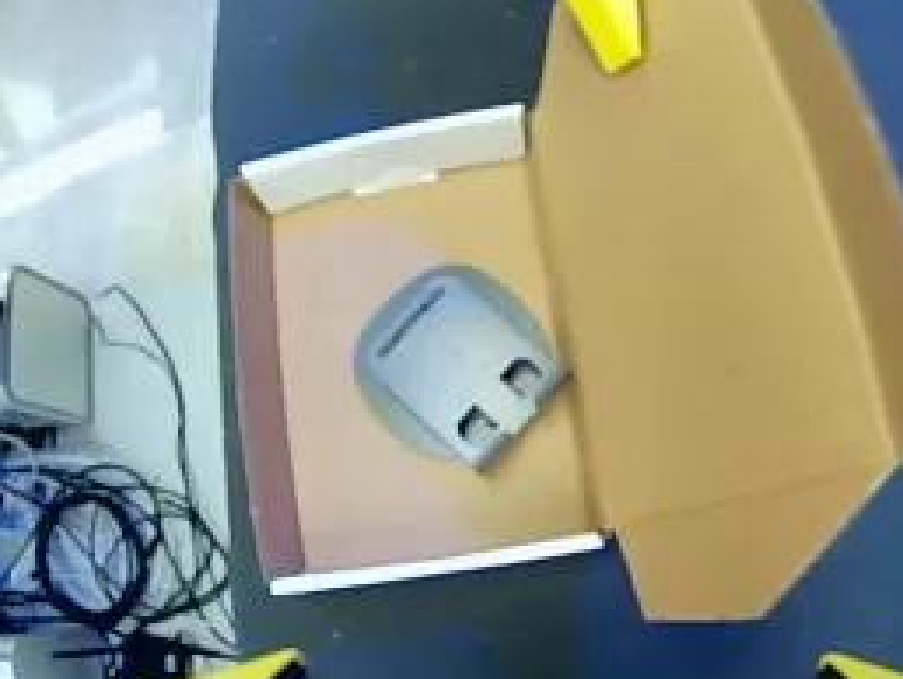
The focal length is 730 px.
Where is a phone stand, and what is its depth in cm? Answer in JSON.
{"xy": [460, 369], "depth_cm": 31.8}
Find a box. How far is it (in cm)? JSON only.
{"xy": [295, 369], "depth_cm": 34.6}
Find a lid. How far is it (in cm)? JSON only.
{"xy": [747, 225], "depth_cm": 20.5}
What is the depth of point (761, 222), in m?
0.20
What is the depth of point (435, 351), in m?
0.32
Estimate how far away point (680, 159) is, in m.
0.23
